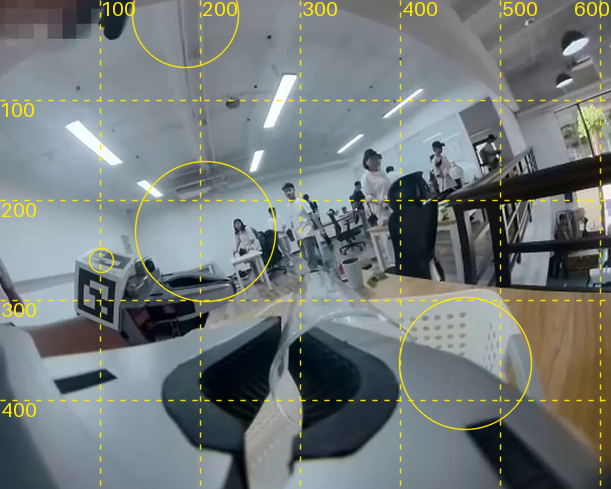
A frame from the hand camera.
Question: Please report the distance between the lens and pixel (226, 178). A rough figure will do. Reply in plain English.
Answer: About 4.9 meters from the camera.

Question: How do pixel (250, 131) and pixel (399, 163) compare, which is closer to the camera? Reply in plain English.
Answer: Pixel (250, 131) is closest.

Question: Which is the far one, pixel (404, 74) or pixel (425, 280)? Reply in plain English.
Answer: Probably pixel (404, 74).

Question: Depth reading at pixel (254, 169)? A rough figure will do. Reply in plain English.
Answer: I'd say 4.6 meters.

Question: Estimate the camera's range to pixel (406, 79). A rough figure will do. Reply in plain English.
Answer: It's 3.4 meters away.

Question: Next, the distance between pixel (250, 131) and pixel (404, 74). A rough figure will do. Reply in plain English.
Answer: About 4.0 meters.

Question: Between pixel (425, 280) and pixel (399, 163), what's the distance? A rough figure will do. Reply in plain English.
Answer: That's roughly 5.2 meters.

